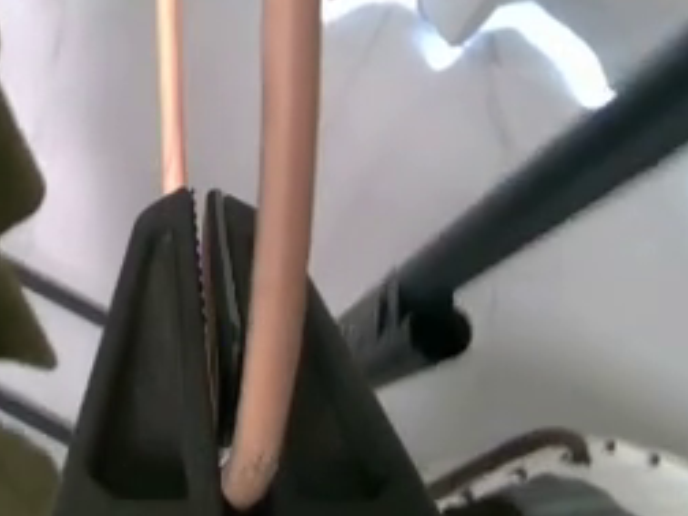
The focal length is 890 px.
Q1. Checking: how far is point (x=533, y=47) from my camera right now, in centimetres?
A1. 127.8 centimetres from the camera.

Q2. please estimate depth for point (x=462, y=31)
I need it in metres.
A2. It's 1.238 metres away.

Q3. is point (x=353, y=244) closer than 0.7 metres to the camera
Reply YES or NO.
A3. NO

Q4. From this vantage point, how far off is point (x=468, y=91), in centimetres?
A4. 124.6 centimetres.

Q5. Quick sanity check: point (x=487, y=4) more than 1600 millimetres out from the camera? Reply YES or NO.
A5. NO

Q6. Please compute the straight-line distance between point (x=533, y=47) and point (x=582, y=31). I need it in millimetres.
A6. I'd say 62 millimetres.

